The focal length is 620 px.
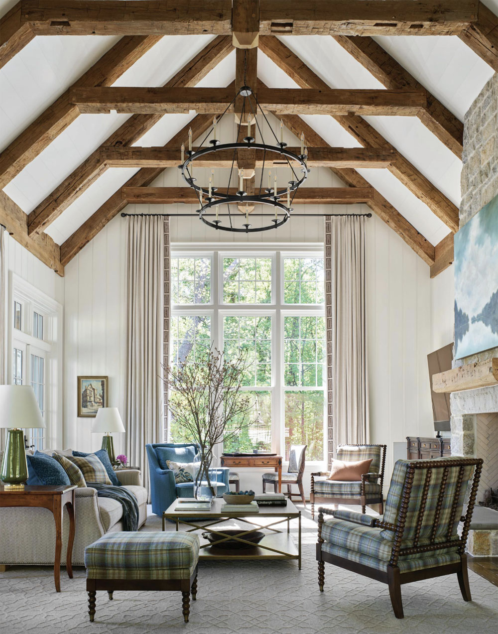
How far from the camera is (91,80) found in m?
5.74

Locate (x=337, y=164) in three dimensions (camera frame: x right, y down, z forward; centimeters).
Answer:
(101, -176, 708)

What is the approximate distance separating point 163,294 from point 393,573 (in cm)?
570

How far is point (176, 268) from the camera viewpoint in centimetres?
882

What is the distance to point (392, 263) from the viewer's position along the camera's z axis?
867cm

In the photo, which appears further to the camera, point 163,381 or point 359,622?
point 163,381

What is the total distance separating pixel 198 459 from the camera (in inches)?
297

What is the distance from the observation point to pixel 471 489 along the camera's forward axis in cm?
378

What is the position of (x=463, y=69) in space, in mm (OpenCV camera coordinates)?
(1799, -2073, 5176)

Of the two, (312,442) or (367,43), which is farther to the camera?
(312,442)

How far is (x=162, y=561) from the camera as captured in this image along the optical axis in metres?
3.42

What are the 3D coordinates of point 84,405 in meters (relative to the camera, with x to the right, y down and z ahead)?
(-2.24, 1.21, 8.39)

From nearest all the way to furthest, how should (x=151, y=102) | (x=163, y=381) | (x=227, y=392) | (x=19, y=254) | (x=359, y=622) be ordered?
(x=359, y=622)
(x=227, y=392)
(x=151, y=102)
(x=19, y=254)
(x=163, y=381)

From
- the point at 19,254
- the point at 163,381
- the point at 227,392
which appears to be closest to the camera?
the point at 227,392

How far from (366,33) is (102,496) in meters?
4.29

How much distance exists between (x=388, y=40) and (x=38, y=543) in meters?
5.20

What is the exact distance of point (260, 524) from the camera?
18.1ft

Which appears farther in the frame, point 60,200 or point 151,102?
point 60,200

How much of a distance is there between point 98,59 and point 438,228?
14.6 ft

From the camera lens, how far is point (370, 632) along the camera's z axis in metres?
3.31

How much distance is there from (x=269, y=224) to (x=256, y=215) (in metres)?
0.26

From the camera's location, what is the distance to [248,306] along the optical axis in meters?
8.77

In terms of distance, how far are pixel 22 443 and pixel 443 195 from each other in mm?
5119
